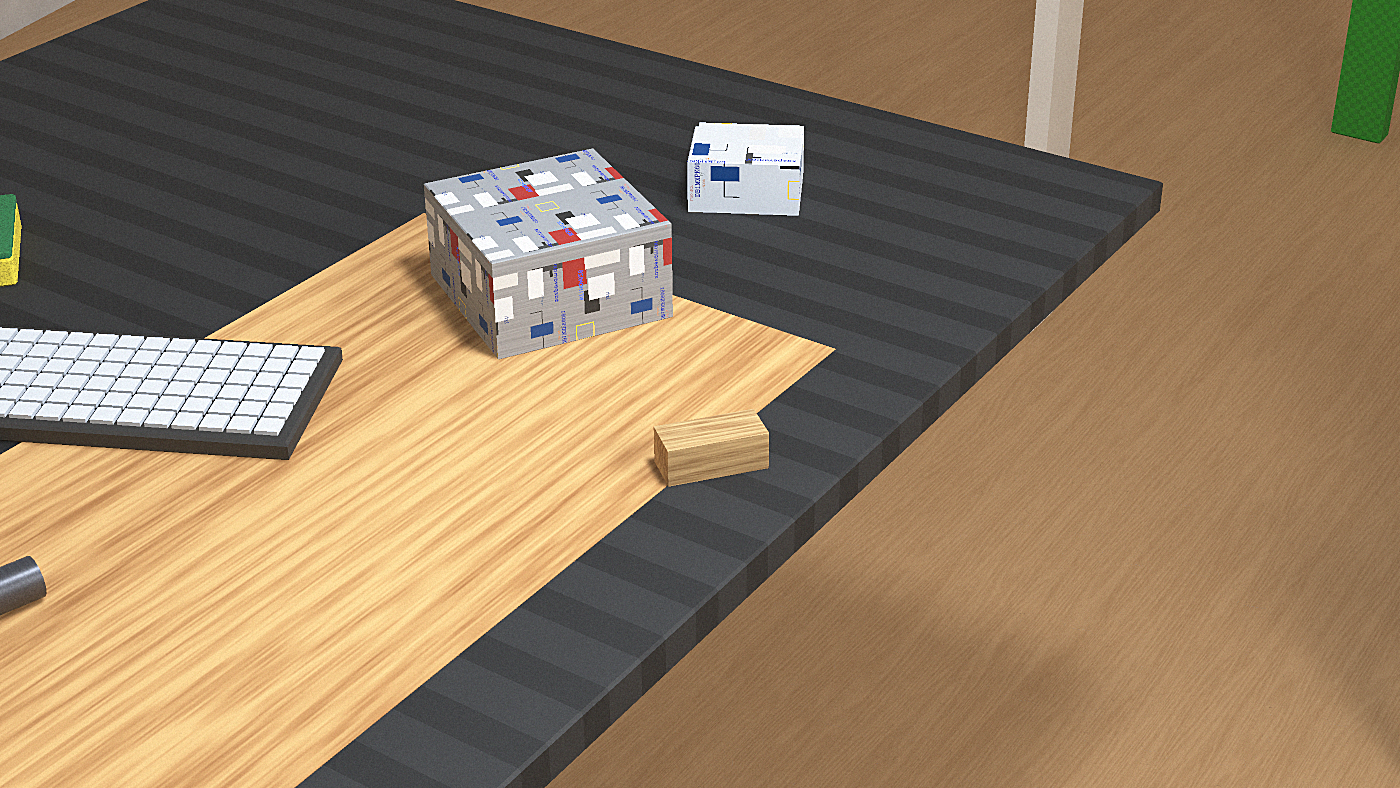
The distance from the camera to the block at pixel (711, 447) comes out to 1.35 metres.
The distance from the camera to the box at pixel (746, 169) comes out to 1.66 metres.
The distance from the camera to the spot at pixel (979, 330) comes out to 1.52 metres.
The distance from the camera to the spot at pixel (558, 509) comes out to 1.33 metres.
